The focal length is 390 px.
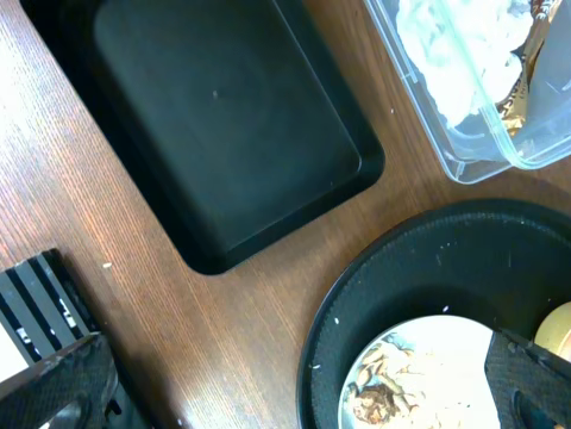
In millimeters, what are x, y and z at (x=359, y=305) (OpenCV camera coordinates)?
(71, 87, 366)

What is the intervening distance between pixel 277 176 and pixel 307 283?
4.05 inches

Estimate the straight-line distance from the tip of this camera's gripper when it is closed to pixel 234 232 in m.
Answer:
0.264

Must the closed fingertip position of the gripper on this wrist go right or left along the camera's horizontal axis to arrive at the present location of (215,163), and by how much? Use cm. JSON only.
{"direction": "left", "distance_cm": 6.5}

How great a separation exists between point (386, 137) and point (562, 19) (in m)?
0.200

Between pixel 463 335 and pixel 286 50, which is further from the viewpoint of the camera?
pixel 463 335

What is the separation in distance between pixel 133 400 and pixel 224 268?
0.464 feet

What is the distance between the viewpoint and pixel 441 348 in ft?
1.218

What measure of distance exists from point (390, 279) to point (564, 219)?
0.180 metres

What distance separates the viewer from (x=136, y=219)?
13.71 inches

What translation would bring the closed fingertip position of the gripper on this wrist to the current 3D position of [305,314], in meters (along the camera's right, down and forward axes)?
(0.016, 0.060, 0.271)

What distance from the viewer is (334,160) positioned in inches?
13.88

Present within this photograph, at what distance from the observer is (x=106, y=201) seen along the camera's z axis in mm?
345

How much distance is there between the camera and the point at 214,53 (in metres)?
0.337

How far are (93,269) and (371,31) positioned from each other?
0.328 m

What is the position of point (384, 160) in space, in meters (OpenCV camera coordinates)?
(0.088, -0.048, 0.338)

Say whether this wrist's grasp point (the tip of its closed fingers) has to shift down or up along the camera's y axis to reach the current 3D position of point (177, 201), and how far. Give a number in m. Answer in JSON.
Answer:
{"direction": "up", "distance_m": 0.045}

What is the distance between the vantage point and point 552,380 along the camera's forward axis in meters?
0.069

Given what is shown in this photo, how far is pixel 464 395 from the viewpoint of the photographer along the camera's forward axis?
376 millimetres

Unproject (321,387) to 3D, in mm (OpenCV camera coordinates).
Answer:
(35, 167, 371)

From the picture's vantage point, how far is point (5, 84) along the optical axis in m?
0.331

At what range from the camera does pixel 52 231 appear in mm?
346

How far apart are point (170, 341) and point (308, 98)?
0.256 metres
